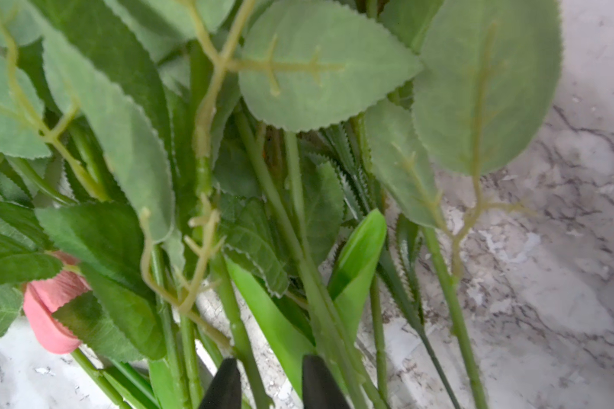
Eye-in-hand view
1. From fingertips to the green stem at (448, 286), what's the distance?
3.4 inches
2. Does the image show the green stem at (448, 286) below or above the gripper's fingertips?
above
